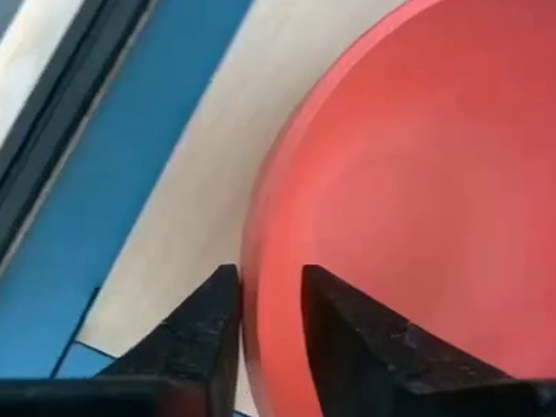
- Report the depth value at the point at (49, 265).
Options: 20 centimeters | 36 centimeters | 11 centimeters
- 20 centimeters
- Pick the nearer of the point at (520, 404) and the point at (48, 79).
Options: the point at (48, 79) | the point at (520, 404)
- the point at (520, 404)
- Would you say the point at (16, 248) lies more than 8.9 centimeters from where the camera is?
Options: No | Yes
- Yes
- Give me the range from the camera to the point at (140, 335).
Options: 17 centimeters | 34 centimeters
- 17 centimeters
- Determine whether the point at (112, 22) or the point at (463, 380) is closer to the camera.
Options: the point at (463, 380) | the point at (112, 22)
- the point at (463, 380)
